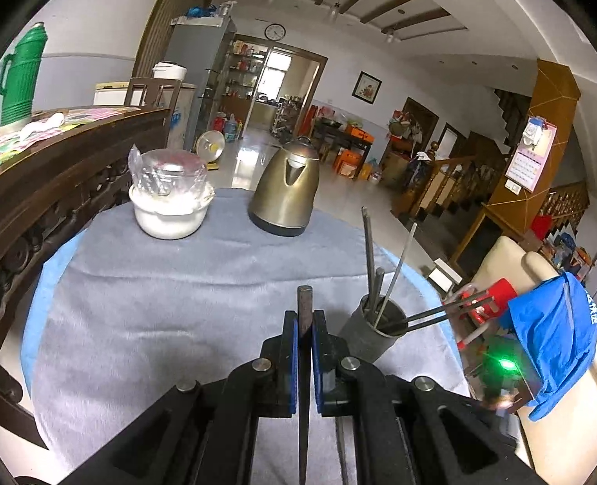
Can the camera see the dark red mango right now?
No
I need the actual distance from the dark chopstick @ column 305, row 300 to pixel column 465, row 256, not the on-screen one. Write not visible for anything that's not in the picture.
They're about 250.1 centimetres apart.
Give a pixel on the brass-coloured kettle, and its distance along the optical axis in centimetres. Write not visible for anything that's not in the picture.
column 284, row 190, 53.1 centimetres
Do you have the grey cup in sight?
Yes
